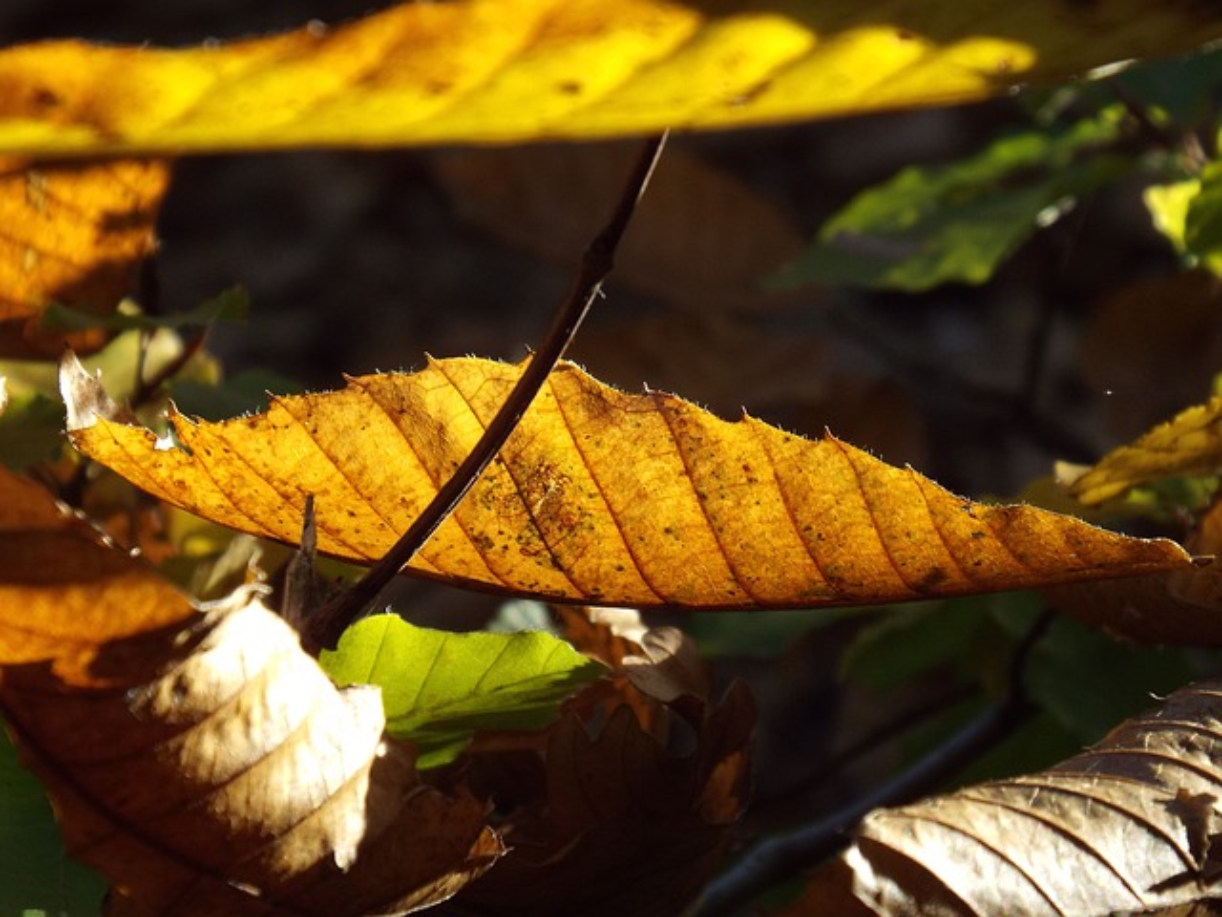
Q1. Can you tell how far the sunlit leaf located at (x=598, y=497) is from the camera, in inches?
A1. Close to 13.1 inches.

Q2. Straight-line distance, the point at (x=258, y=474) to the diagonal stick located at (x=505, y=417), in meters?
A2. They're about 0.034 meters apart.

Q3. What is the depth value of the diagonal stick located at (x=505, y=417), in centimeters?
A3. 32.0 centimeters, roughly.

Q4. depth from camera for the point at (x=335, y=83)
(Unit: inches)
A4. Approximately 10.6 inches.

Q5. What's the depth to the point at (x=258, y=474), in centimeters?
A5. It's 33.1 centimeters away.

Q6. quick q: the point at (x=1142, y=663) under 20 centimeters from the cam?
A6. No.

